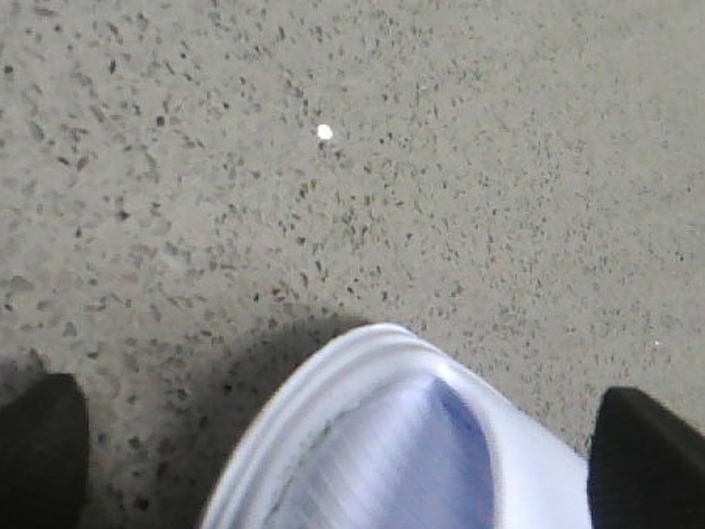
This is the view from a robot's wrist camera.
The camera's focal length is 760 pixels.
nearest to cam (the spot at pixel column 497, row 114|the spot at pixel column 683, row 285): the spot at pixel column 497, row 114
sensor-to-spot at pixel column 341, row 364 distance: 14.8 cm
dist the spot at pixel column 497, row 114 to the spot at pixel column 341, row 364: 13.1 cm
